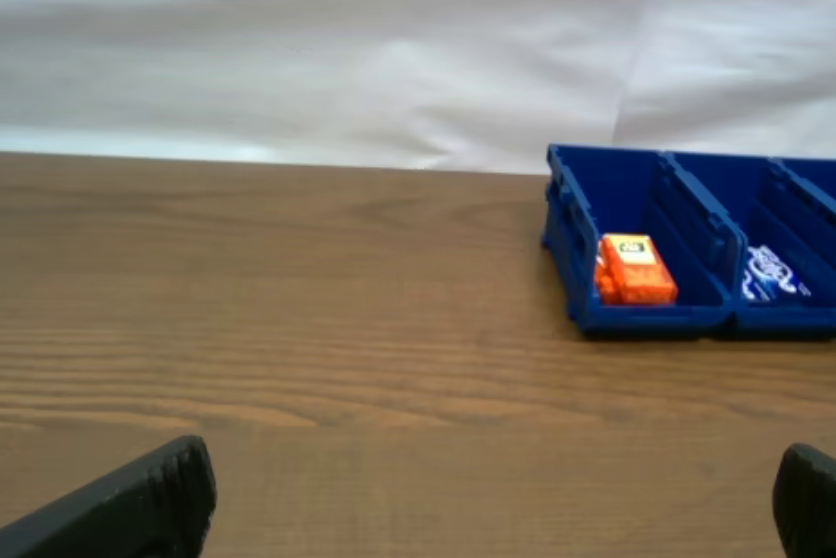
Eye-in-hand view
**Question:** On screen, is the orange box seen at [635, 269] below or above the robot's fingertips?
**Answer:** above

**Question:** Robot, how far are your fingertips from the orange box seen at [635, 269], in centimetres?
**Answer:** 31.4 cm

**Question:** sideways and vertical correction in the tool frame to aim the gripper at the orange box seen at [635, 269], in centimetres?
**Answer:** 8.5 cm right / 10.5 cm down

